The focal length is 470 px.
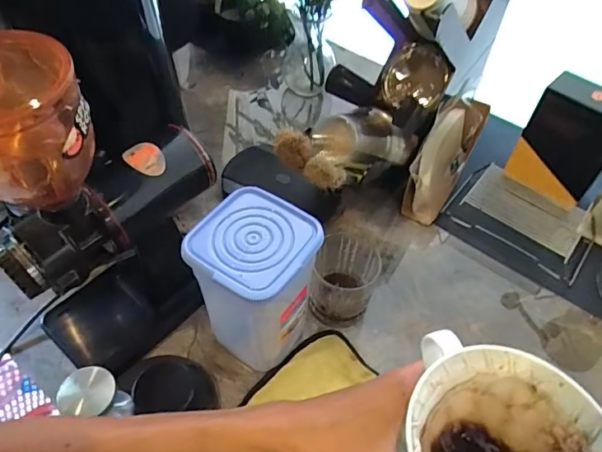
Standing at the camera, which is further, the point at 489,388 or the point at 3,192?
the point at 3,192

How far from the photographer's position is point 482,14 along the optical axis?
2.081 ft

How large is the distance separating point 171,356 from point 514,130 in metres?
0.663

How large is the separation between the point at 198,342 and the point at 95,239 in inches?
7.49

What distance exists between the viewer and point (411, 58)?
0.694 metres

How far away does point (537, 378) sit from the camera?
274 millimetres

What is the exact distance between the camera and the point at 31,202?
0.367 metres

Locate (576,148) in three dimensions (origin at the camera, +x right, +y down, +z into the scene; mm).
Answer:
(381, -107, 657)

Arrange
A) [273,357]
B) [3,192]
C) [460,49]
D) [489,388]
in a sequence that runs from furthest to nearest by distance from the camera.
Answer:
[460,49] > [273,357] > [3,192] > [489,388]

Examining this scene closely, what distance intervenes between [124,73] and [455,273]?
19.80 inches

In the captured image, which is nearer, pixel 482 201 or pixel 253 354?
pixel 253 354

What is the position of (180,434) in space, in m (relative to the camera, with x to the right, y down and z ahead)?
(-0.080, 0.139, 0.316)

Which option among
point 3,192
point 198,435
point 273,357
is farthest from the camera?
point 273,357

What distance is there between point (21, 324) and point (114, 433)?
32.5 centimetres

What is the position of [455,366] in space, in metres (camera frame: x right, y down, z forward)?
(0.089, 0.081, 0.273)

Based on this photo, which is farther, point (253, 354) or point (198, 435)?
point (253, 354)

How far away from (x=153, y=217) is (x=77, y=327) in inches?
7.08

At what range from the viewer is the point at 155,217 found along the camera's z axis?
49.0 cm

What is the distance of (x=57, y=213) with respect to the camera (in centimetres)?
41.6

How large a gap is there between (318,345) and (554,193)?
434mm

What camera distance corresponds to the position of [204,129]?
78.5 cm

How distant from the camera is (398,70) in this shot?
0.707 m

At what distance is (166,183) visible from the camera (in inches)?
19.25
